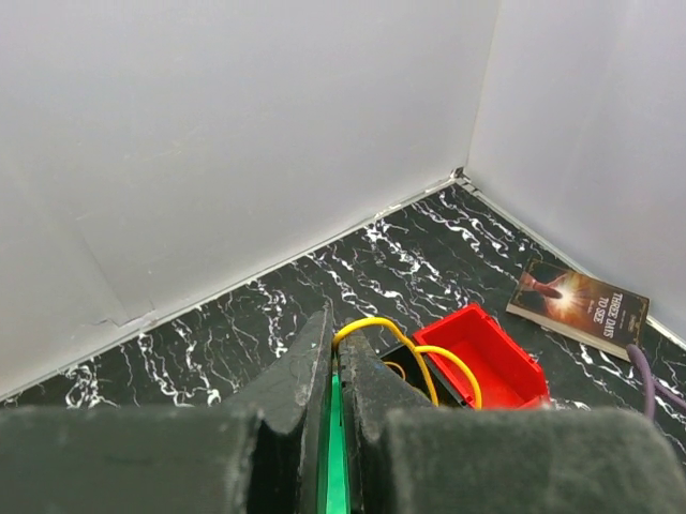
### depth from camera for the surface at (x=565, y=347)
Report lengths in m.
roughly 0.749 m

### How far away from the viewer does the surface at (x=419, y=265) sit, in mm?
roughly 882 mm

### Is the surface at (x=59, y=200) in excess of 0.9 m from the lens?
no

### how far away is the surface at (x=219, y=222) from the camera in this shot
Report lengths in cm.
roughly 78.7 cm

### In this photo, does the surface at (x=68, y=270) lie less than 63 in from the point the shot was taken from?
yes

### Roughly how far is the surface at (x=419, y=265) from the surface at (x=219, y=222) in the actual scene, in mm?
roughly 375 mm

